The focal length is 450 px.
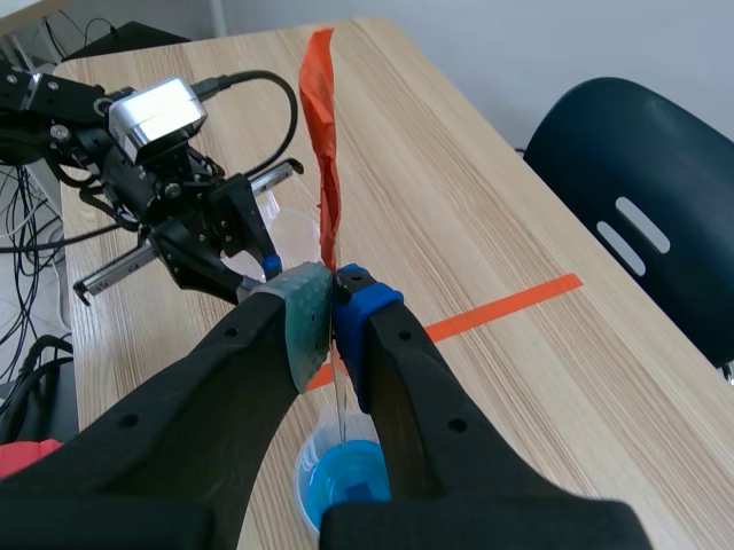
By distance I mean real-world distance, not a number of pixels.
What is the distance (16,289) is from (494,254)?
1.341 metres

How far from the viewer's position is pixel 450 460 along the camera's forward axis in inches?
2.38

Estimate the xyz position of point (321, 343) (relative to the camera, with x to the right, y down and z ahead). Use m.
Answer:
(-0.014, 0.019, 0.122)

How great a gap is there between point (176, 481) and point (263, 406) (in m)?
0.029

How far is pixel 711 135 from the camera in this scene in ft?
1.935

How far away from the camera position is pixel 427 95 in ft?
2.381

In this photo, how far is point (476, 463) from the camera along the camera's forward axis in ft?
0.197

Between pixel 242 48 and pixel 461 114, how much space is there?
0.400m

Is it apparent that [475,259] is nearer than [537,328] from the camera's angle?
No

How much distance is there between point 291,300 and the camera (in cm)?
10.4

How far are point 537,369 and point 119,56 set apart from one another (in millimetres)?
798

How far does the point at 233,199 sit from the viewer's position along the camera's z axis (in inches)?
11.94

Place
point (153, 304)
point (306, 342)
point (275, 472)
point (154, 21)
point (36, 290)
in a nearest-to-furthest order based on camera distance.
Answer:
point (306, 342)
point (275, 472)
point (153, 304)
point (36, 290)
point (154, 21)

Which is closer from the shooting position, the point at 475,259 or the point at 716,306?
the point at 475,259

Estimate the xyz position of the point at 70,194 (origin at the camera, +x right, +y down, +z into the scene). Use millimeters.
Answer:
(-383, -99, 558)

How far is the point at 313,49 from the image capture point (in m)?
0.108

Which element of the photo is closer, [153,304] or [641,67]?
[153,304]

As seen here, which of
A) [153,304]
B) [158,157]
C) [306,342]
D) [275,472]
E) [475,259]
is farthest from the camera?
[475,259]

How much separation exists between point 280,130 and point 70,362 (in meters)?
0.497

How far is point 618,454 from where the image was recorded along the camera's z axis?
41.3 centimetres

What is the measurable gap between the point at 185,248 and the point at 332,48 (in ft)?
2.065

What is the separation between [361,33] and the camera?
827 mm

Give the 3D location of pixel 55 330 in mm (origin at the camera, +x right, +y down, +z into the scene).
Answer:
(-848, 154, 1178)
